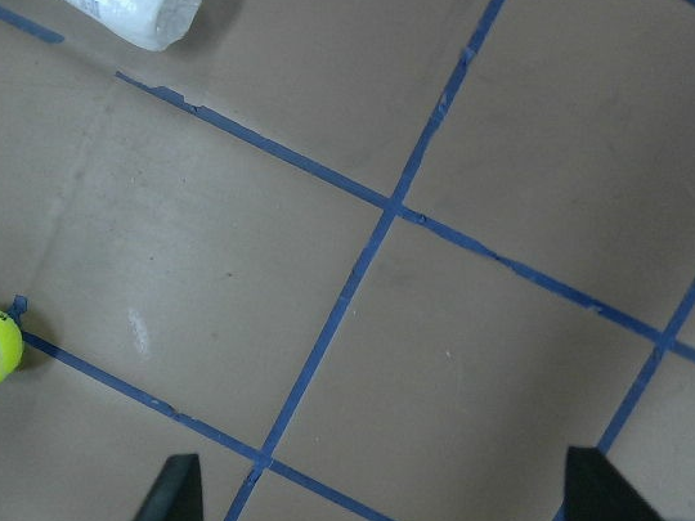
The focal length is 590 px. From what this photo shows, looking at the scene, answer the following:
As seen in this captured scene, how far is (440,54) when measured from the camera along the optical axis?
1.506ft

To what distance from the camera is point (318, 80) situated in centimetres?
46.8

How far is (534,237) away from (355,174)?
0.149 meters

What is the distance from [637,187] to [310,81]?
26.7 centimetres

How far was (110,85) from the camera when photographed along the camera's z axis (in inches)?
18.93

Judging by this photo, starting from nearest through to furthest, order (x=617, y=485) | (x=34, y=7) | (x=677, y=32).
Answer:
1. (x=617, y=485)
2. (x=677, y=32)
3. (x=34, y=7)

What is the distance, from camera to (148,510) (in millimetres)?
119

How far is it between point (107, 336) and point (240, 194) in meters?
0.167

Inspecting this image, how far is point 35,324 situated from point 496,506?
1.365 ft

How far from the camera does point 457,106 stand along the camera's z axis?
462mm

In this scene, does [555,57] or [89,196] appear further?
[89,196]

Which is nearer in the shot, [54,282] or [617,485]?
[617,485]

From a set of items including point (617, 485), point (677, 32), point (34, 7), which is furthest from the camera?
point (34, 7)

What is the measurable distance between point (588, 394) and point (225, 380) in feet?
0.968

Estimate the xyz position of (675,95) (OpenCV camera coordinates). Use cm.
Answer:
(24.8, -12.5, 45.0)

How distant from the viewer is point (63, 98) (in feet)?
1.589

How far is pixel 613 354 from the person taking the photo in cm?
47.4

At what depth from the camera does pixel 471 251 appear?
0.473 m

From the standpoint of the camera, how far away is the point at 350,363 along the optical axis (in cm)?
49.0

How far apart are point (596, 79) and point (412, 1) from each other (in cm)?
15.3

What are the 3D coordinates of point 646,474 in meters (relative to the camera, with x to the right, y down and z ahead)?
(0.240, 0.171, 0.483)

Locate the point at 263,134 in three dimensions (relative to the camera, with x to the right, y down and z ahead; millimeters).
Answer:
(-68, -102, 476)
